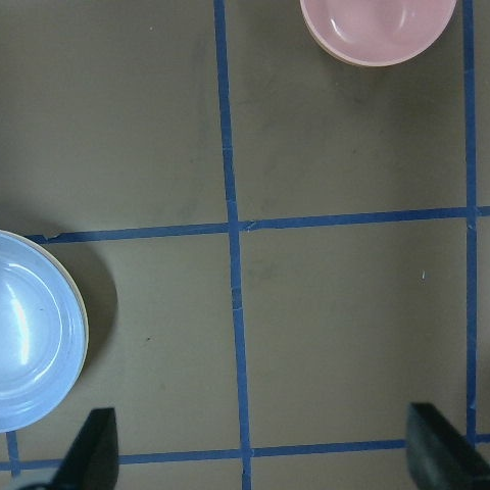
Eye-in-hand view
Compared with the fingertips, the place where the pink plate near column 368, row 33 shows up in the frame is higher.
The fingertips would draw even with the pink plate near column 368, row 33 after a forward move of 13 in.
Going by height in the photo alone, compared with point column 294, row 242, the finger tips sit lower.
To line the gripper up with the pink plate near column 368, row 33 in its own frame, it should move 5 in to the right and 9 in up.
